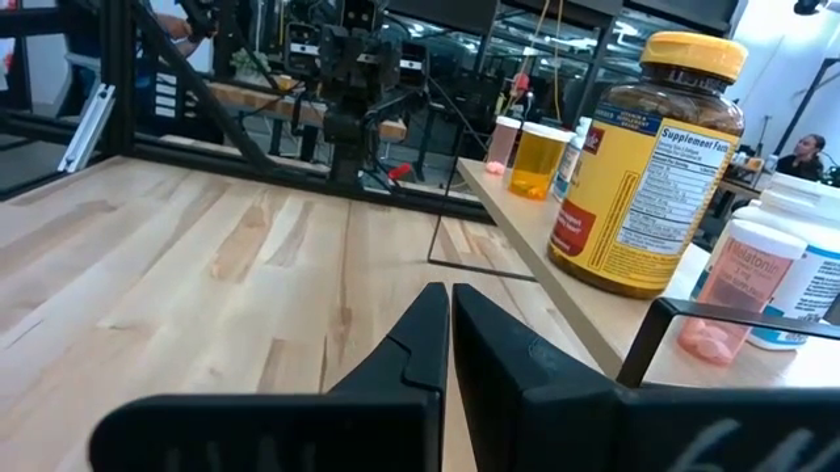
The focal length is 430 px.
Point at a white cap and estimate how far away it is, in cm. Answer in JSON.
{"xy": [751, 234], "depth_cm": 18.0}
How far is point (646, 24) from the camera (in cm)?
450.6
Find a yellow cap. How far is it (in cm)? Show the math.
Location: (713, 54)
Edges: (692, 67), (698, 35)
Size in the image = √((698 − 692)² + (67 − 35)²) = 33 px
Physical size ≈ 1.5 cm
Distance from the camera = focal length × physical size ÷ size in the image = 430 × 1.5 ÷ 33 = 19.5 cm
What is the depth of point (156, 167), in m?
0.683
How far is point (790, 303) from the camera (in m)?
0.207
